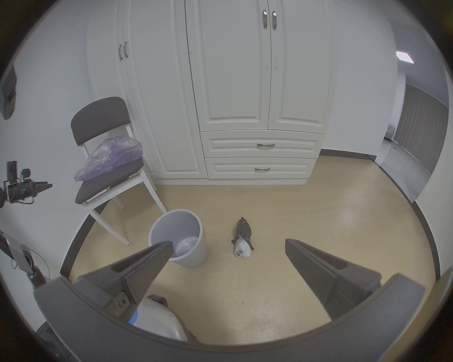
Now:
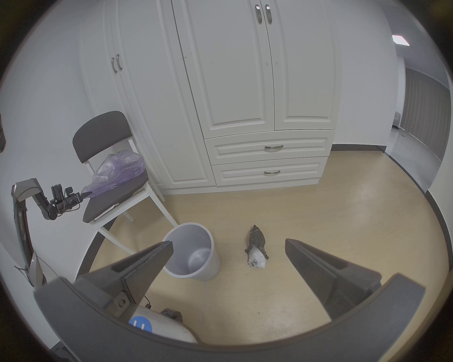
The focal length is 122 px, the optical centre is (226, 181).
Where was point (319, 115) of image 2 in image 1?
[311, 119]
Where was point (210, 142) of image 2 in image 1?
[206, 136]
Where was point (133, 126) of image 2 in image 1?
[132, 114]
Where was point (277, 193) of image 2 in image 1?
[265, 190]
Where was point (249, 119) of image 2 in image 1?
[244, 116]
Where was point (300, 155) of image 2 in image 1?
[290, 155]
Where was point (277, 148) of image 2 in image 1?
[269, 147]
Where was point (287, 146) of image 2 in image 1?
[278, 145]
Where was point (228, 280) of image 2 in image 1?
[214, 268]
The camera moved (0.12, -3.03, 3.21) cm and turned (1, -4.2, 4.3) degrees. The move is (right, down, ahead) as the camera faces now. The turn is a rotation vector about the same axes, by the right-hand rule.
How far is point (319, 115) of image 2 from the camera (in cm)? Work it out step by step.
Same point in image 1: (311, 119)
Lens distortion: too large to triangulate
Estimated depth: about 52.0 cm
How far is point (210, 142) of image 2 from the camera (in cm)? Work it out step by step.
Same point in image 1: (206, 136)
Lens distortion: small
Corrected for the turn = (206, 136) rotated by (-1, 4.2, -4.3) degrees = (212, 140)
Disparity in x = 212 - 210 = 2 px, too small to triangulate
Estimated depth: about 69.2 cm
